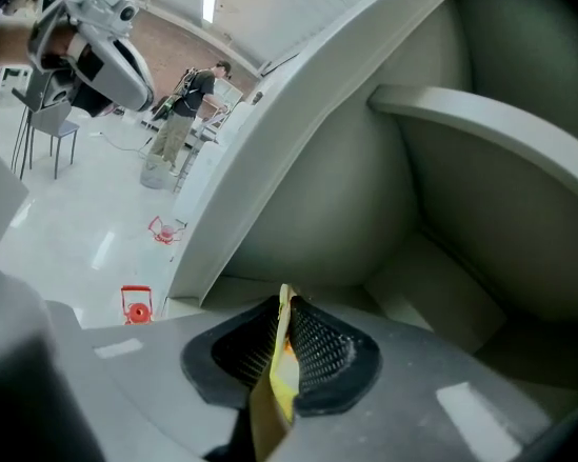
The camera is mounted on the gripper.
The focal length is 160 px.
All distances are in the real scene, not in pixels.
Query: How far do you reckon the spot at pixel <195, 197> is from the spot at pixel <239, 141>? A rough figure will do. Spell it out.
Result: sixty-two inches
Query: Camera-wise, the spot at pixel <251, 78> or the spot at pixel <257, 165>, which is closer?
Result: the spot at pixel <257, 165>
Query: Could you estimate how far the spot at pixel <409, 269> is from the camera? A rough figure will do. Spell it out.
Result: twelve inches
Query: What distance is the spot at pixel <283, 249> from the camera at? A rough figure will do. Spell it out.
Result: six inches
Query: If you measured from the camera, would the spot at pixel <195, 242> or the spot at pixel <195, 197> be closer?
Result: the spot at pixel <195, 242>
